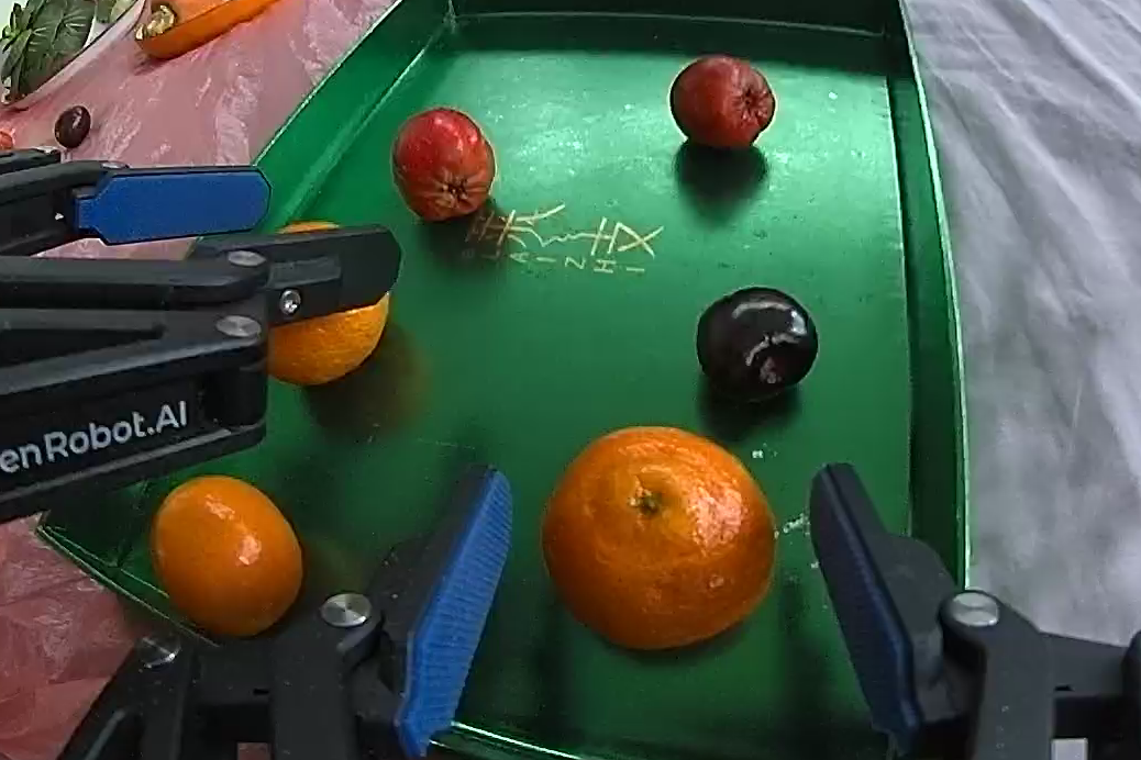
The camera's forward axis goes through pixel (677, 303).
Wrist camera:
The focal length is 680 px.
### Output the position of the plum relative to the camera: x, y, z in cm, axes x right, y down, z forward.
(2.2, 1.0, 15.5)

